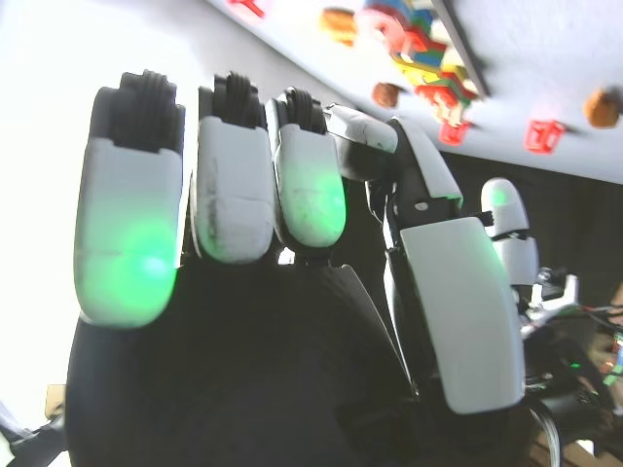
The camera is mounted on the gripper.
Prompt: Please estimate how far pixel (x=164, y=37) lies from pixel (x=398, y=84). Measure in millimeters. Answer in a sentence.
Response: The actual distance between pixel (x=164, y=37) and pixel (x=398, y=84) is close to 343 mm.

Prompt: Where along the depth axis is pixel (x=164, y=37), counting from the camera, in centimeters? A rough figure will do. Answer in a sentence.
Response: In this image, the depth of pixel (x=164, y=37) is roughly 41 cm.

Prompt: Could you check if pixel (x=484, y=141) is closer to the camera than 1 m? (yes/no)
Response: Yes.

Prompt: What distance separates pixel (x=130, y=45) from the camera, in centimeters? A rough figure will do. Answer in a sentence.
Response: Seen from the camera, pixel (x=130, y=45) lies at a depth of 39 cm.

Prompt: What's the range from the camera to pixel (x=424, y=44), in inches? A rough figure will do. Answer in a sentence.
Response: The camera is separated from pixel (x=424, y=44) by 11 in.

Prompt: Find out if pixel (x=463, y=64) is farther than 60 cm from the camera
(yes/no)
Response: No.

